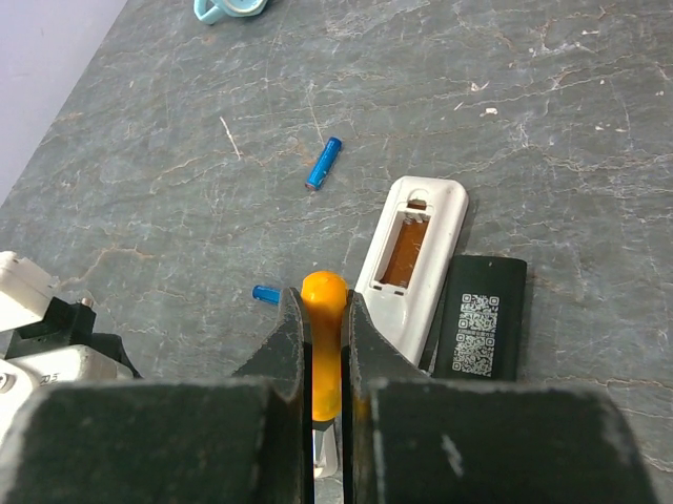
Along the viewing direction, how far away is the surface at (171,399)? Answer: Around 0.034 metres.
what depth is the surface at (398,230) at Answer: Around 0.251 metres.
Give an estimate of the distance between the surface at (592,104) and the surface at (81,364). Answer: Around 0.284 metres.
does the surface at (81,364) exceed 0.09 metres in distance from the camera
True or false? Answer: True.
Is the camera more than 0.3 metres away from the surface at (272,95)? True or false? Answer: True.
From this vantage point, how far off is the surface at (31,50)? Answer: Around 0.596 metres.
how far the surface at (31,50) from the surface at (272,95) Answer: Around 0.470 metres.
